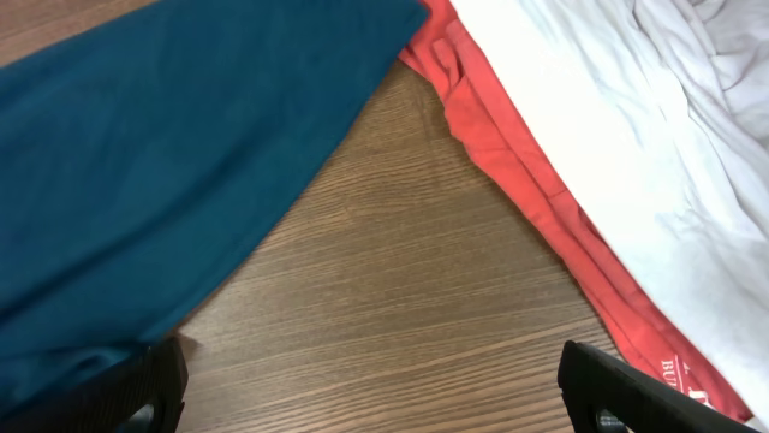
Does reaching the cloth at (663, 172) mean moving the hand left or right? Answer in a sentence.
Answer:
Relative to my fingers, the cloth at (663, 172) is on my right.
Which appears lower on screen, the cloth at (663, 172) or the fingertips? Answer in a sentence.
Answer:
In the photo, the fingertips appear lower than the cloth at (663, 172).
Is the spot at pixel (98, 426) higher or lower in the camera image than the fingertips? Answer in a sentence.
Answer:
The spot at pixel (98, 426) is lower in the camera image.
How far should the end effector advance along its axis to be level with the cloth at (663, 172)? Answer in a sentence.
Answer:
The remaining forward travel before the fingers are even with the cloth at (663, 172) is 185 mm.
